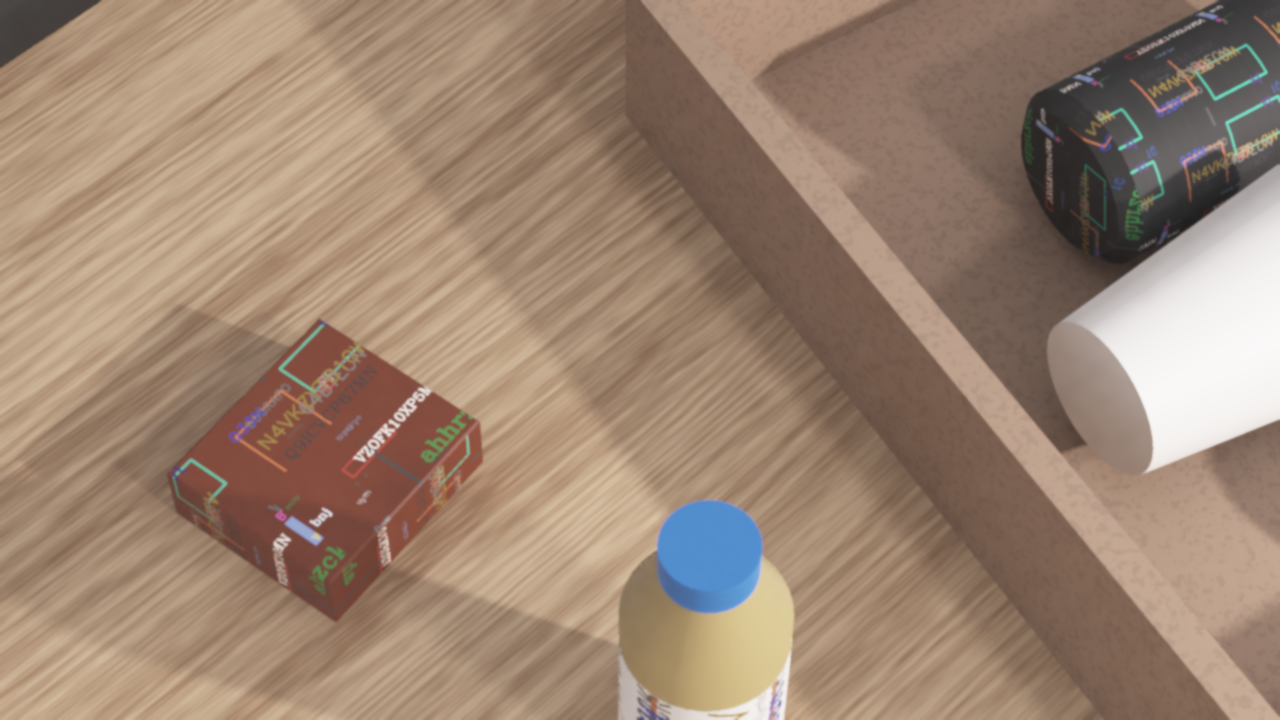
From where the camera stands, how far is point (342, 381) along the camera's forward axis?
0.96m

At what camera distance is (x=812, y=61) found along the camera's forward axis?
3.500 ft

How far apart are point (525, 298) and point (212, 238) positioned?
11.7 cm

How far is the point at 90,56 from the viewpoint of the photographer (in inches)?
42.12

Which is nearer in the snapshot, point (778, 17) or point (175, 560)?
point (175, 560)

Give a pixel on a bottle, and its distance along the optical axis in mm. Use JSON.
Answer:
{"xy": [705, 623], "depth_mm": 808}

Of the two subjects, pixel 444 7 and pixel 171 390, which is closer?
pixel 171 390

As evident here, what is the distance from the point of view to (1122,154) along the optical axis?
0.96 m

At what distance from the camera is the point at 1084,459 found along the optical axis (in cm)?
96.8

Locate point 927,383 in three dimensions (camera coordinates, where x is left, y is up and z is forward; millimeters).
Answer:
(-94, -8, 919)

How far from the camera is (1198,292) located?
3.012ft

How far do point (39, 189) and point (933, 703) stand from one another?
38.0 cm

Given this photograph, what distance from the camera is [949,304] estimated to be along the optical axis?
100.4 centimetres

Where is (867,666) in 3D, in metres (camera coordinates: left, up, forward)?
(-0.075, -0.101, 0.927)

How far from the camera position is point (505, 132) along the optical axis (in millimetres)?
1051

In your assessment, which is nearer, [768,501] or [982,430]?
[982,430]

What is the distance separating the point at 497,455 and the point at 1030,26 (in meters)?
0.28

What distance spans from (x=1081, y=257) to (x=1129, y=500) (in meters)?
0.10
